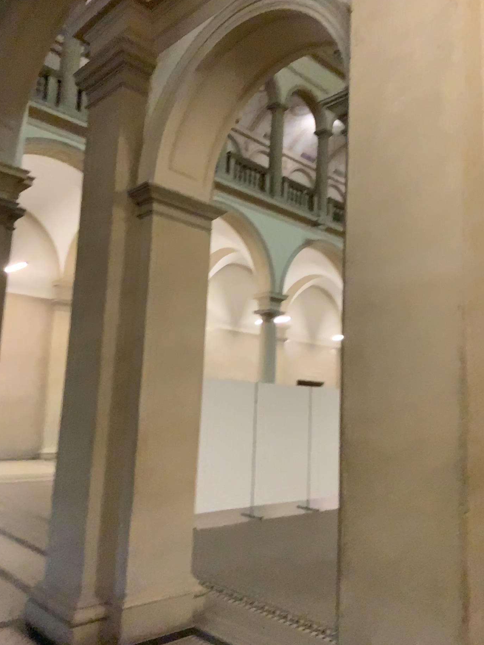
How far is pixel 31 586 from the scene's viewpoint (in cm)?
411

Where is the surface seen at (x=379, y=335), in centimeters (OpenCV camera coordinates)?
(57, 5, 232)

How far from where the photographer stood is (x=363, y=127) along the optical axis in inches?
99.9

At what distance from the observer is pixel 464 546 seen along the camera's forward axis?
2.02m

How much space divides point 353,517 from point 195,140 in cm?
312

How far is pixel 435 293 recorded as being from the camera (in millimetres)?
2181

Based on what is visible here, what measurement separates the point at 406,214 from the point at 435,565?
1.35 m

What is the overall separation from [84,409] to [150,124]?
2.15 metres

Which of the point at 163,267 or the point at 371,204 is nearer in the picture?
the point at 371,204

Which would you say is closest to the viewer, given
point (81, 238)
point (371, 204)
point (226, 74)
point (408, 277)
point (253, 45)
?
point (408, 277)

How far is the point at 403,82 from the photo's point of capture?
7.91ft

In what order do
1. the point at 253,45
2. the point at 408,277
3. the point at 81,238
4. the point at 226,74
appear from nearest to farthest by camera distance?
1. the point at 408,277
2. the point at 253,45
3. the point at 226,74
4. the point at 81,238

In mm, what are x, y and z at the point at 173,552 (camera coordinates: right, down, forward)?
(-492, 1660, 4082)

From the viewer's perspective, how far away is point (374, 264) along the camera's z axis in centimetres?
239

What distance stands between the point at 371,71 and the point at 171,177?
6.79 ft

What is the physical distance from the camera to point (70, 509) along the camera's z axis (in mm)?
3896

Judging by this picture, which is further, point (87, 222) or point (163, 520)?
point (87, 222)

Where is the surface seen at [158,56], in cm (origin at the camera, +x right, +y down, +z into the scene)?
(-65, -205, 437)

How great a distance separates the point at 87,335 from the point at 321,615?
2.72 m

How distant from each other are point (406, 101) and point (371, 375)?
116 centimetres

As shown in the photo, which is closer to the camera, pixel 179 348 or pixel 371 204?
pixel 371 204

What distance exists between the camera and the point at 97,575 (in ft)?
12.6

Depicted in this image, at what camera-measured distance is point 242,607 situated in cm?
436
